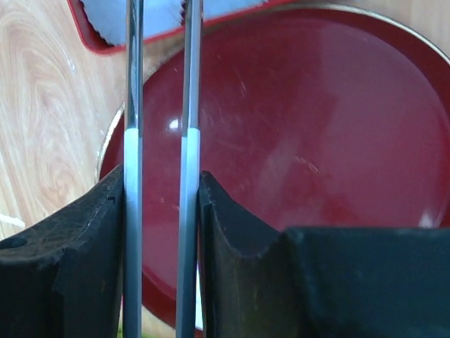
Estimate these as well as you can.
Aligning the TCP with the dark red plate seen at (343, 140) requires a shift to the right.
